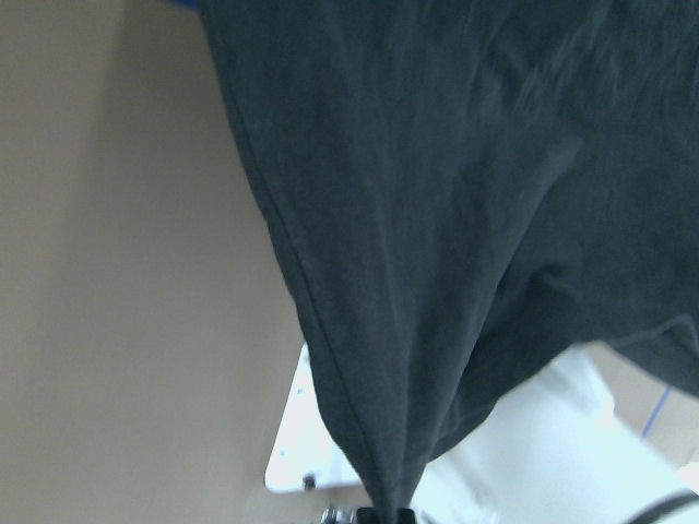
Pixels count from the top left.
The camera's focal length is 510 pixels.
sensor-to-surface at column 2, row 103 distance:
0.26 m
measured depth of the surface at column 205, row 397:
0.38 m
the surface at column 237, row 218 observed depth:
0.33 m
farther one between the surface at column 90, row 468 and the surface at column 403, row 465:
the surface at column 90, row 468
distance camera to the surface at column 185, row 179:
0.31 m
